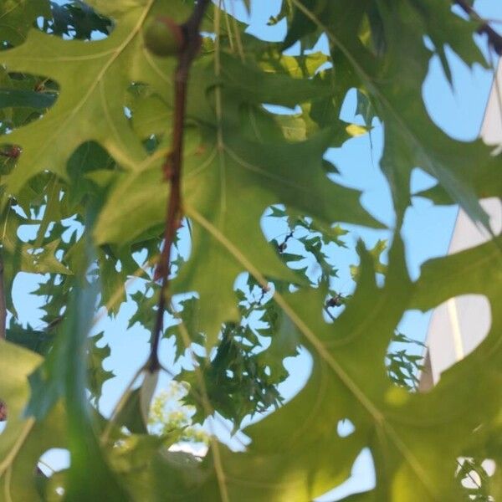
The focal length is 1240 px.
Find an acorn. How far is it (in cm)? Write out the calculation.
Pixel: (163, 37)
Edge pixels: (148, 23), (179, 52)
Span in pixels = sqrt((179 - 148)**2 + (52 - 23)**2) = 42 px
Actual span ~ 1.2 cm
Distance = focal length * actual span / span in pixels = 1240 * 1.2 / 42 = 35.4 cm
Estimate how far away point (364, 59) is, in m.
0.449
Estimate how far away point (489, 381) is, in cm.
40.2
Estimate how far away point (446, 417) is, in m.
0.398
